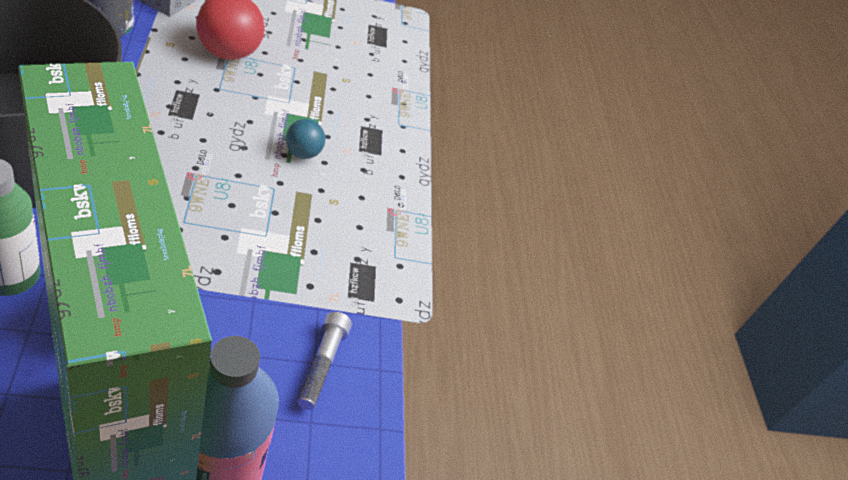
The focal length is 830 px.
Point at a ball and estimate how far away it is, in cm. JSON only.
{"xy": [305, 139], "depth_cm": 86.2}
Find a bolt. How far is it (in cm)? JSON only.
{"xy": [324, 358], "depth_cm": 70.9}
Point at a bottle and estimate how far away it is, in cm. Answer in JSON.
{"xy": [236, 413], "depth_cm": 51.9}
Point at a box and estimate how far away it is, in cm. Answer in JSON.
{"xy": [115, 276], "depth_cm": 36.0}
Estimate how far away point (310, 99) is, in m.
0.962
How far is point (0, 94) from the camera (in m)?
0.838
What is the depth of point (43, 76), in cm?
42.9
